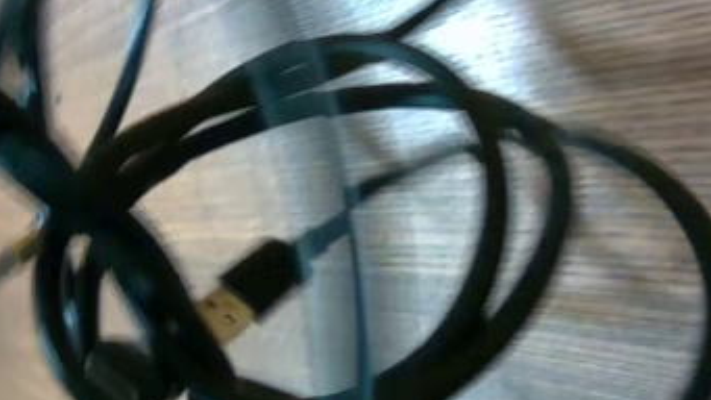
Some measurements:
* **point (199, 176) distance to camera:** 30cm
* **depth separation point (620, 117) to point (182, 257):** 15cm
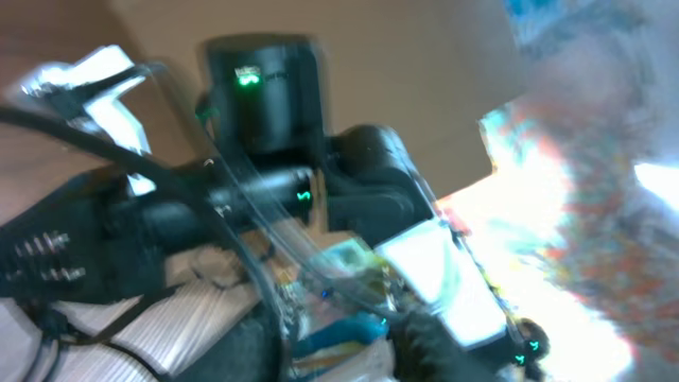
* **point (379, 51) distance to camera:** 79cm
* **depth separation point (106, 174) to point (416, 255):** 7cm
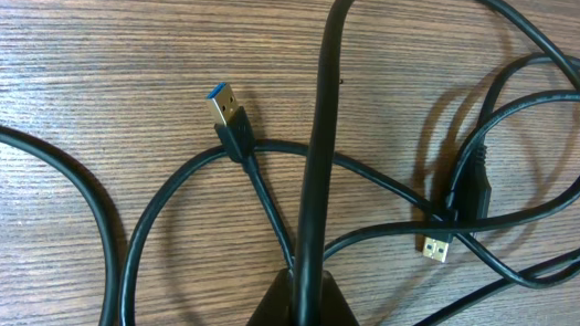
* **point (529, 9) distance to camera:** 20cm
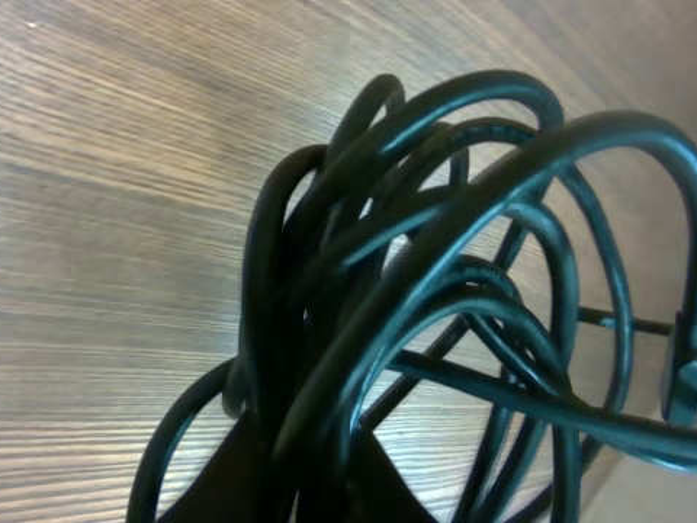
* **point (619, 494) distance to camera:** 79cm
